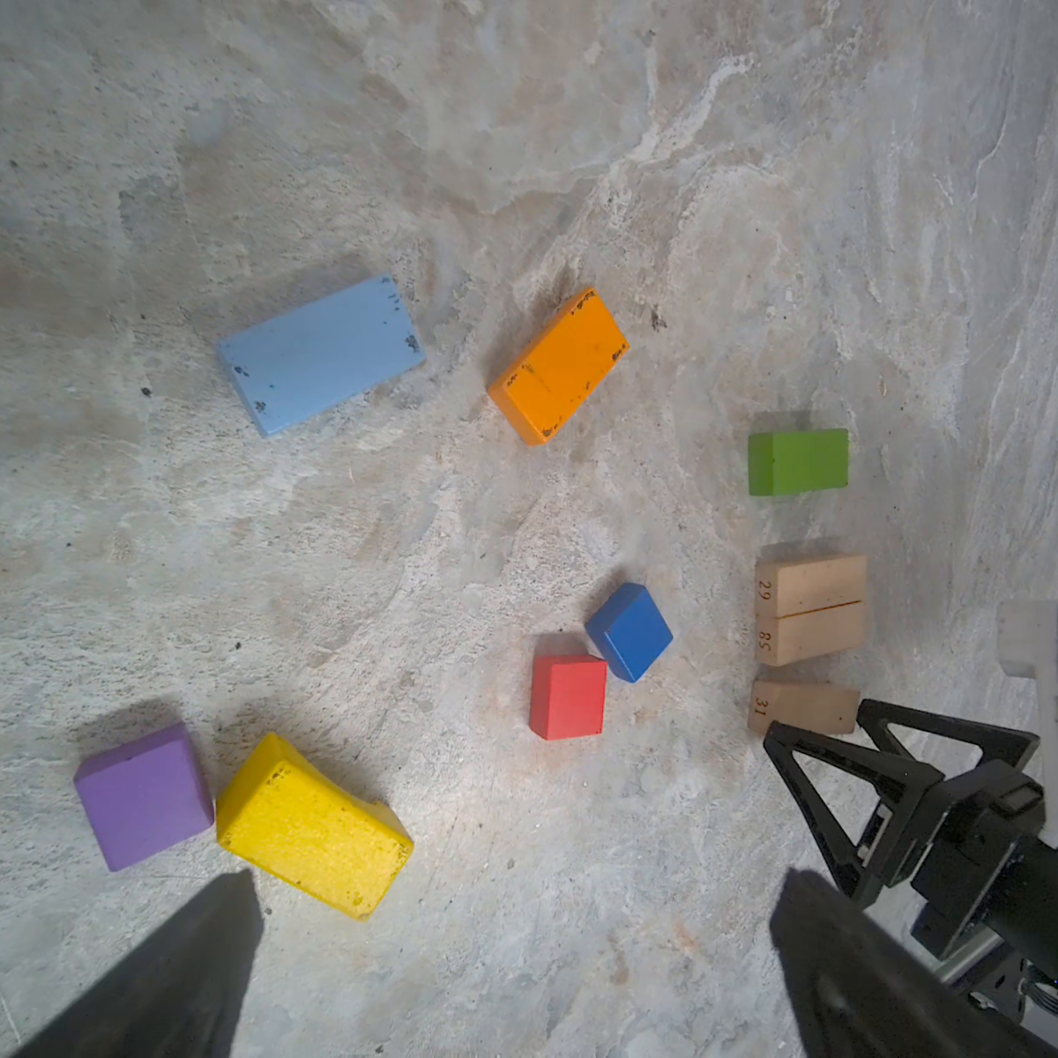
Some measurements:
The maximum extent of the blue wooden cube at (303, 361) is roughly 0.06 m.
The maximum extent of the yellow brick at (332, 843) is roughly 0.06 m.
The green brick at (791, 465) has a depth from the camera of 0.30 m.
